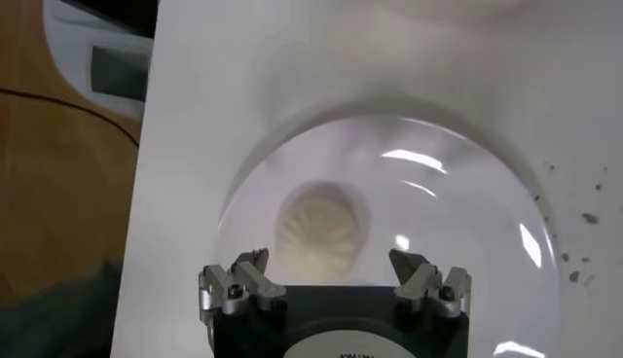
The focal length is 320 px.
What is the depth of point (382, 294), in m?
0.158
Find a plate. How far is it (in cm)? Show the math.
Location: (442, 204)
Edge pixels: (255, 167), (559, 280)
Apparent span = √((559 − 255)² + (280 − 167)²) = 324 px
Real span ≈ 28.6 cm
Distance from the camera = focal length × real span ÷ apparent span = 320 × 28.6 ÷ 324 = 28.2 cm
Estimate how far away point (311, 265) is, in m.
0.266
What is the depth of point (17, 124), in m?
1.138
